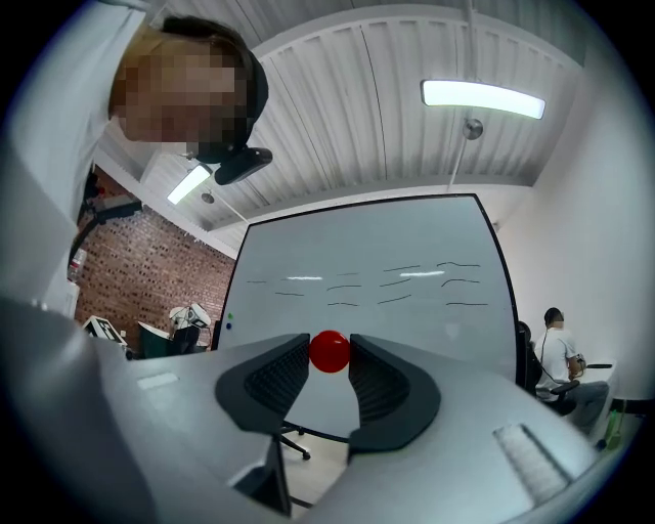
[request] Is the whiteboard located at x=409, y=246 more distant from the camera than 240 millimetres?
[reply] Yes.
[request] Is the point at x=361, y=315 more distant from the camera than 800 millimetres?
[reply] No.
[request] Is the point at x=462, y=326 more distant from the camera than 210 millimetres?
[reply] Yes.
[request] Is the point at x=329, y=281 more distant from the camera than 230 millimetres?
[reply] Yes.
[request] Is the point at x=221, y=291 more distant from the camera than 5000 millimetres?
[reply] No.
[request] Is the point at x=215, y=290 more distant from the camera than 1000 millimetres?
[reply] Yes.
